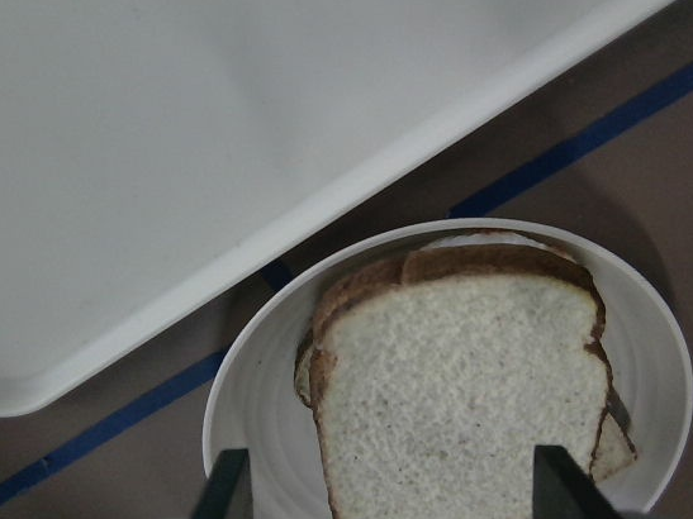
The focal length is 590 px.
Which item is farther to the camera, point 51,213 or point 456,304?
point 51,213

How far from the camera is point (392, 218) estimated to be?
225 millimetres

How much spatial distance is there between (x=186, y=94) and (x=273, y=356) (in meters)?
0.103

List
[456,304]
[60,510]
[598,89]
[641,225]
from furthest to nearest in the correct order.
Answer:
[60,510] > [641,225] > [598,89] > [456,304]

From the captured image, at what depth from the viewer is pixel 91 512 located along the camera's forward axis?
272 mm

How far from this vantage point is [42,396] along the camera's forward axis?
0.235 m

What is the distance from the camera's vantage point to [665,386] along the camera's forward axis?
24.0 centimetres

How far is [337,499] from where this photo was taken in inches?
8.82

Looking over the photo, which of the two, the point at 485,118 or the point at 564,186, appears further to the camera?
the point at 564,186

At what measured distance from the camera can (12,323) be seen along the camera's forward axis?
0.231m

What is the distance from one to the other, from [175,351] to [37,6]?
13.4 cm

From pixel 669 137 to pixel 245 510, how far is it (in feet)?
0.643

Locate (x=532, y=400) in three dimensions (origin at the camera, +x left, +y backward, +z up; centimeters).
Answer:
(-6.4, -20.2, -4.9)

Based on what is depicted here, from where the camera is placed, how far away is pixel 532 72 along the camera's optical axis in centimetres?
19.9

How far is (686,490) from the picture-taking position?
292 mm

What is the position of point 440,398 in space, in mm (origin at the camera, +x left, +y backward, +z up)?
(-32, -202, -48)

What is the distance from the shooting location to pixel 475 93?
0.204 meters

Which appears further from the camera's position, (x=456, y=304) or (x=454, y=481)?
(x=454, y=481)

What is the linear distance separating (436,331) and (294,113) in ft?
0.294

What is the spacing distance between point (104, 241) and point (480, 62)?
0.495ft

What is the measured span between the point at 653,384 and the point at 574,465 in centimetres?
13.1

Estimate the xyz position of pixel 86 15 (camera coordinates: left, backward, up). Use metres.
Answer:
(0.084, -0.189, 0.079)

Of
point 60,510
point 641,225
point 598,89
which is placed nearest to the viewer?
point 598,89
